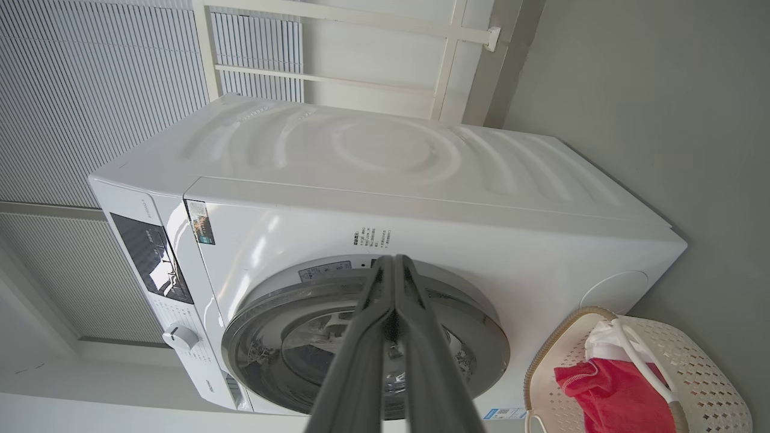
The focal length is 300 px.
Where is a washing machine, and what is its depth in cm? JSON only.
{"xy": [277, 191], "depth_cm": 39.3}
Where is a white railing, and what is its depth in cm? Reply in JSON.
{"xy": [450, 30], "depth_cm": 102.2}
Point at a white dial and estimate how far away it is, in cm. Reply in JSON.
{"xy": [180, 337], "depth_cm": 52.4}
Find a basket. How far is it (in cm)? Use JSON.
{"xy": [707, 405], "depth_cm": 30.2}
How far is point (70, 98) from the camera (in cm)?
118.8
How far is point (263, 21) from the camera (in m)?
1.070
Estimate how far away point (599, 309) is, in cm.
41.1
